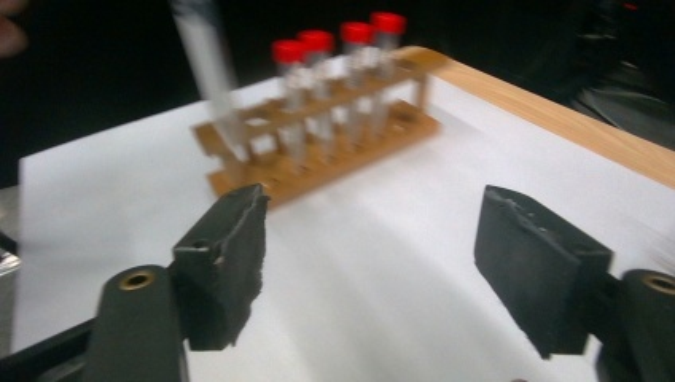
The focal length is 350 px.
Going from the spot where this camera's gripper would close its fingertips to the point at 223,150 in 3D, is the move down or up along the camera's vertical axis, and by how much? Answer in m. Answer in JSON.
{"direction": "up", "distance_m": 0.036}

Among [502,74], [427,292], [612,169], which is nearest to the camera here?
[427,292]

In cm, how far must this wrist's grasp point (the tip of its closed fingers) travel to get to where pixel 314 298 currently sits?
15.3

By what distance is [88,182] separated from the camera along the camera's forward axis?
1.167 ft

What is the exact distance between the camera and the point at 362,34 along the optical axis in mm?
268

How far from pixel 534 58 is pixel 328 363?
1.498 meters

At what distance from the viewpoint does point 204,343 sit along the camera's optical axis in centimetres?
7.5

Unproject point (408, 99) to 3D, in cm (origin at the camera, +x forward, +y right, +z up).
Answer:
(44.4, 9.2, 11.7)

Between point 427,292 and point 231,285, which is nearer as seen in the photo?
point 231,285

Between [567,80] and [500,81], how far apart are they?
1264 mm

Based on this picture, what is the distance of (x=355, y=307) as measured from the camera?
239 mm

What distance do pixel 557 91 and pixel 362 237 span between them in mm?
1548

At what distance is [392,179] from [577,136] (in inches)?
9.52

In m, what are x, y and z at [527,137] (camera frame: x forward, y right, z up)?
(0.369, 0.204, 0.056)

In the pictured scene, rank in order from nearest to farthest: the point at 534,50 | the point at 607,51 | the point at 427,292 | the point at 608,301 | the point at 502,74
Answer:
the point at 608,301
the point at 427,292
the point at 534,50
the point at 502,74
the point at 607,51

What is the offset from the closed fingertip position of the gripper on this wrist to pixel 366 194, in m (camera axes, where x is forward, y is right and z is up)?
(0.207, 0.019, 0.002)

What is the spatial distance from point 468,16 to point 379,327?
4.832 feet

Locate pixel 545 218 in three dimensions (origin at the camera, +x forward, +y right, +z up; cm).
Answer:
(7.5, 4.6, -0.6)

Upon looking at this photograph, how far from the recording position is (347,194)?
0.321m

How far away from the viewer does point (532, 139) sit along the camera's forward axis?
36.7cm

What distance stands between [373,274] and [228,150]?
0.465ft

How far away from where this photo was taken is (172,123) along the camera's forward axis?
431 millimetres

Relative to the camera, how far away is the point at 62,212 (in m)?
0.325

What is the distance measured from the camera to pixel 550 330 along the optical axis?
7.0 cm

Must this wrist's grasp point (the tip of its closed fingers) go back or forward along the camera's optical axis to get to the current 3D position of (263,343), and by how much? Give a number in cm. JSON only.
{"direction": "forward", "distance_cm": 11.3}

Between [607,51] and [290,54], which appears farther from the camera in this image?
[607,51]

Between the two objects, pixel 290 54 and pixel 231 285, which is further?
pixel 290 54
